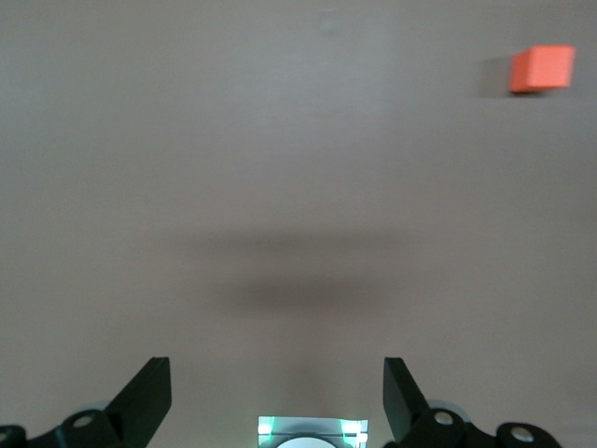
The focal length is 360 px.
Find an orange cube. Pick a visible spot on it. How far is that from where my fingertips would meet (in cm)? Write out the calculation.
Where the fingertips would meet: pixel (278, 364), depth: about 16.4 cm
Orange cube: pixel (542, 69), depth: about 45.6 cm
Ahead = object depth - fingertip depth = 45.6 - 16.4 = 29.2 cm
Right of the fingertips: about 31.8 cm
Down from the fingertips: about -26.4 cm
Total distance = sqrt(ahead^2 + right^2 + down^2) = sqrt(29.2^2 + 31.8^2 + (-26.4)^2) = 50.6 cm
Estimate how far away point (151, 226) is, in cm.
55.9
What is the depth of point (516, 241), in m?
0.558
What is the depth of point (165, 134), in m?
0.526
